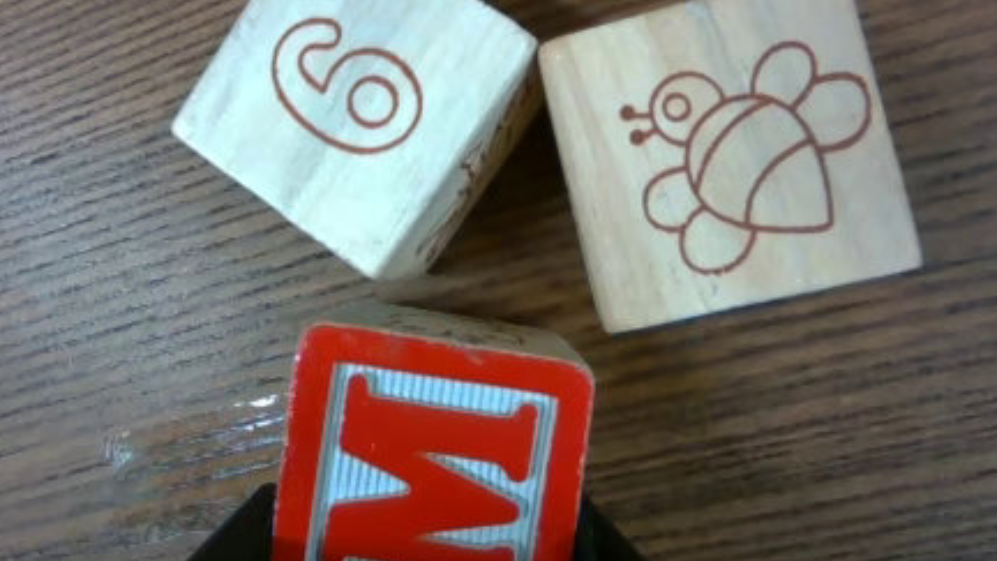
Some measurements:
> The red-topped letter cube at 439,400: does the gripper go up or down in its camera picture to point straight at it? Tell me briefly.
Looks like up.
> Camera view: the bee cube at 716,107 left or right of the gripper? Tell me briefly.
Right, judging by the image.
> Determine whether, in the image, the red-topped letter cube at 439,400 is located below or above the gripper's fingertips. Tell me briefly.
In the image, the red-topped letter cube at 439,400 is above the gripper's fingertips.
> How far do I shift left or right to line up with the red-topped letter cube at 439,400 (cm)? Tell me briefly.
Just about 0.2 centimetres right.
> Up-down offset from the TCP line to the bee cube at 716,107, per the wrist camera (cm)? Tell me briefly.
Looks like 5.3 centimetres up.
